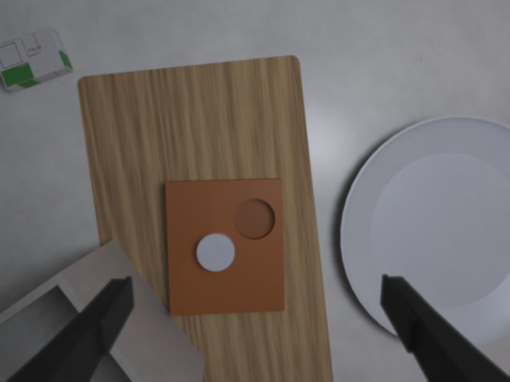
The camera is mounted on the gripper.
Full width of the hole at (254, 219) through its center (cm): 5 centimetres
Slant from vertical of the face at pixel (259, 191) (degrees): 90 deg
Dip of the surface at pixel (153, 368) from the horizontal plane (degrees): 90 deg
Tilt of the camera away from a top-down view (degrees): 5 deg
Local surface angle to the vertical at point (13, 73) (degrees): 90 deg
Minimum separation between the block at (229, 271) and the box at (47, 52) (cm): 16 centimetres
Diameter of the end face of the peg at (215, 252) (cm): 4 centimetres
